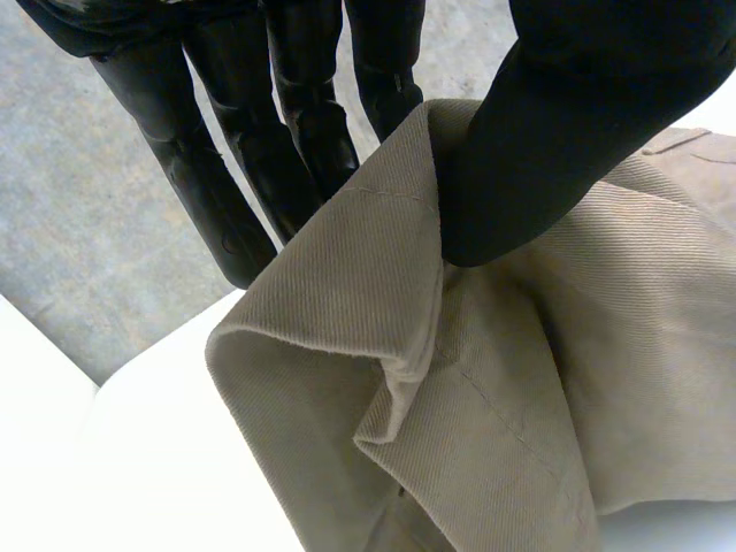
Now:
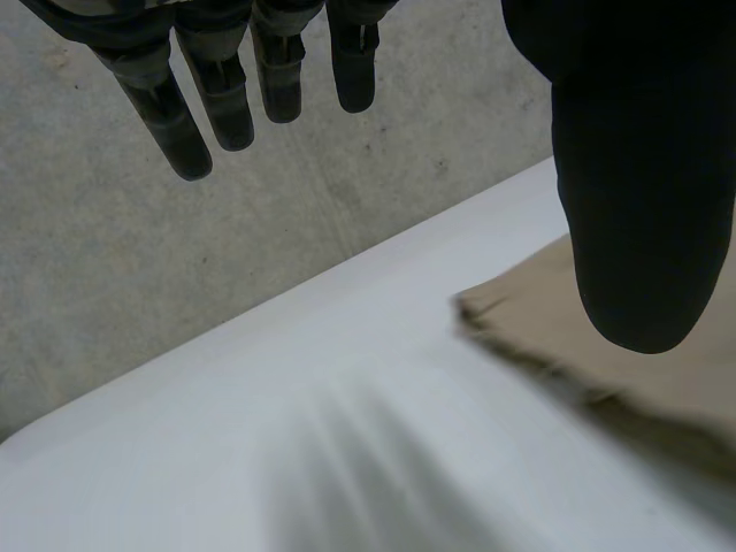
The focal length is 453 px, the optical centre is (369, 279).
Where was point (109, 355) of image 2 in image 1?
[178, 302]
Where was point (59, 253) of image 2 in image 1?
[120, 213]
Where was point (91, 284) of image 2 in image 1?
[152, 239]
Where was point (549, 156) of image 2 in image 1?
hidden
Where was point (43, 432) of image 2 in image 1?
[138, 372]
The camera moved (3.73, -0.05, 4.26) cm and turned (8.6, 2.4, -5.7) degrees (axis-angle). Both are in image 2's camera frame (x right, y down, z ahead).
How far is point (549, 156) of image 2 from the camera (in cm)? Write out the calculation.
In image 1: hidden, so can't triangulate
Estimated depth ≈ 85.0 cm
